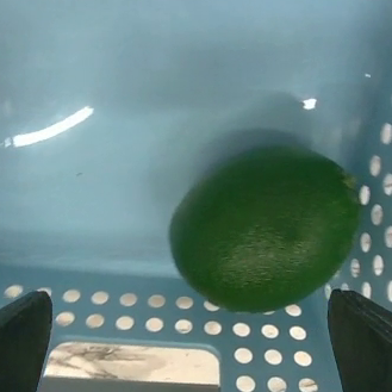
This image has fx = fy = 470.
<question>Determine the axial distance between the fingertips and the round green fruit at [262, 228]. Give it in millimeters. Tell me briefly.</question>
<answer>Around 39 mm to go.</answer>
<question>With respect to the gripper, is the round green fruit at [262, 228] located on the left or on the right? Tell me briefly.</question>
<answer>Right.</answer>
